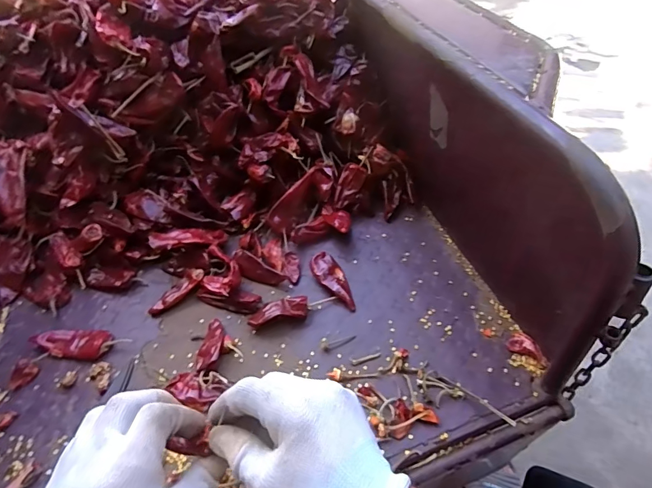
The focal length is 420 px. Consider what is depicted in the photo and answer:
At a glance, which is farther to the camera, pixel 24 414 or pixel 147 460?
pixel 24 414

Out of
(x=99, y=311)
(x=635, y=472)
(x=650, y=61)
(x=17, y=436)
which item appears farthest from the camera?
(x=650, y=61)

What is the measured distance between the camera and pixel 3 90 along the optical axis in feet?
1.75

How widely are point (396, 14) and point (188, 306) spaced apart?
40.7 centimetres

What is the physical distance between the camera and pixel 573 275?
315 millimetres

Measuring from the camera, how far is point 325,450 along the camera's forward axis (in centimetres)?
24.0

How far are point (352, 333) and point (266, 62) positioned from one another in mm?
390

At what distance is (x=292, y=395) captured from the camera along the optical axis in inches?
10.16

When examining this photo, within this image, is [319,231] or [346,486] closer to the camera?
[346,486]

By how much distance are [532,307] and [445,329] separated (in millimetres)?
91

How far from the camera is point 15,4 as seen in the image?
55.0 centimetres

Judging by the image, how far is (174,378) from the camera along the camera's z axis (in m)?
0.43

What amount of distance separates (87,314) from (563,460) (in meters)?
0.77

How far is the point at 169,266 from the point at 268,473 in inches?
13.92

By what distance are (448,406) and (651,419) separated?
0.62 m

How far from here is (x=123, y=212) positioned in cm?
56.1

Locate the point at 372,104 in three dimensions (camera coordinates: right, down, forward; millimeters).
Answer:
(67, -197, 586)

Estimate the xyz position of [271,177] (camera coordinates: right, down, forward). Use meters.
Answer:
(-0.069, -0.085, 0.539)

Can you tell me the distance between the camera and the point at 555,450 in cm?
70.9

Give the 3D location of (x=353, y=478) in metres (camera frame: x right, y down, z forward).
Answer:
(0.016, 0.134, 0.237)

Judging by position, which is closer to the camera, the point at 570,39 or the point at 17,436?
the point at 17,436

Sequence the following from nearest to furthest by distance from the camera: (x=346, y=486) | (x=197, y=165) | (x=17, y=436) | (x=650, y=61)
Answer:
(x=346, y=486)
(x=17, y=436)
(x=197, y=165)
(x=650, y=61)

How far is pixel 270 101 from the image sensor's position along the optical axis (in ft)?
1.85
